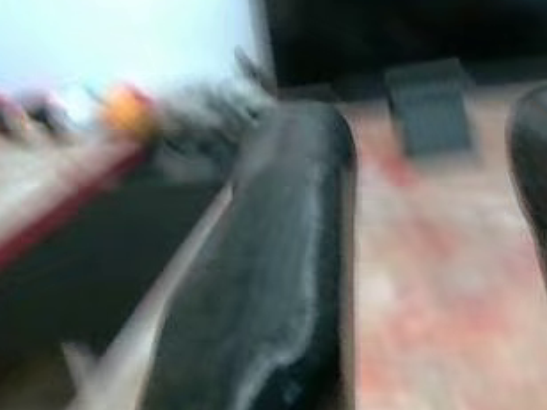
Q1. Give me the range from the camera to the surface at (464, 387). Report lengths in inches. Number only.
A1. 13.3

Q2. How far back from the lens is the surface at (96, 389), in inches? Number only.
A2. 15.7

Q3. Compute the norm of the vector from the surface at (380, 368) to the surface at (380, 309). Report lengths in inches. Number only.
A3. 2.5

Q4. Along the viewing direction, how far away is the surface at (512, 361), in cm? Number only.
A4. 35.1

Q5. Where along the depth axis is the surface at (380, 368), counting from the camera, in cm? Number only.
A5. 36.9

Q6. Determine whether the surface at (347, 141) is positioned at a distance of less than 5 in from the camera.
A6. Yes.

